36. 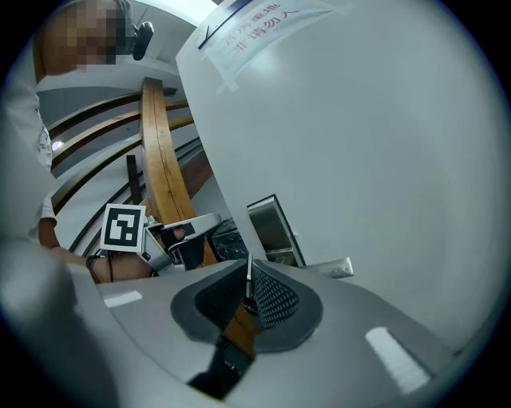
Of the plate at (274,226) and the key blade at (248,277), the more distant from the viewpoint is the plate.
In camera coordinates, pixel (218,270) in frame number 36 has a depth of 8.2 cm.
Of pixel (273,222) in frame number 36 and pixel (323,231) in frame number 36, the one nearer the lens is pixel (323,231) in frame number 36.
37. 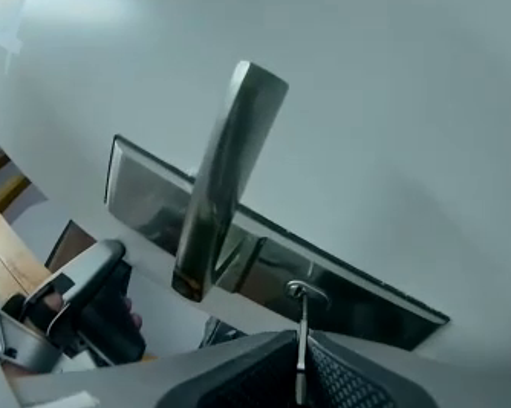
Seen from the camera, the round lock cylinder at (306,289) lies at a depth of 17.2 cm.
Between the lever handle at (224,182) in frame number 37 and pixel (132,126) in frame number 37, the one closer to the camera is the lever handle at (224,182) in frame number 37.
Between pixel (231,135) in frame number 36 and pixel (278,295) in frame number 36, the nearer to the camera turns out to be pixel (278,295) in frame number 36.
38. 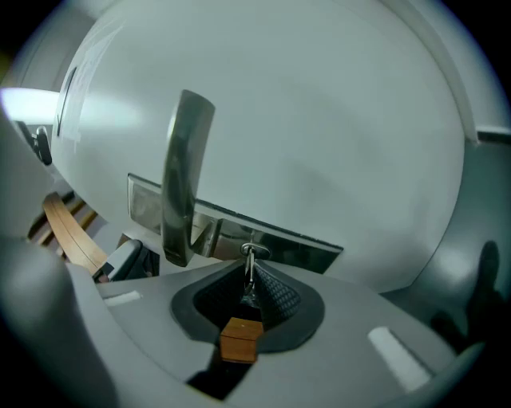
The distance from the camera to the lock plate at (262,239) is 13.9 cm.
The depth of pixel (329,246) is 14.5 cm.
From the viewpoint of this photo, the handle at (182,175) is 6.5 cm away.
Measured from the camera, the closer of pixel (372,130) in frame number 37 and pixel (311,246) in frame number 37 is pixel (372,130) in frame number 37.
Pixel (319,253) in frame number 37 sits 16.1 cm from the camera.
